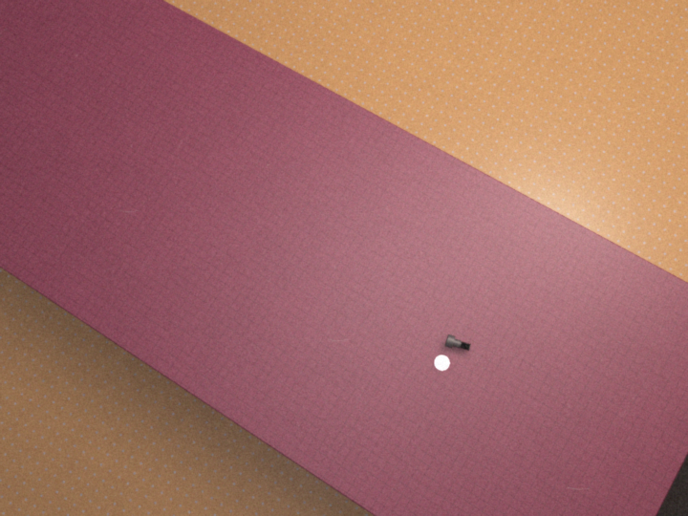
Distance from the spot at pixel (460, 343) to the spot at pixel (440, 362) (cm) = 4
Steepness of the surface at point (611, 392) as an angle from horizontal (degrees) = 0
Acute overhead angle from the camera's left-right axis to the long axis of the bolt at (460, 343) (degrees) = 18
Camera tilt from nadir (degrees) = 14
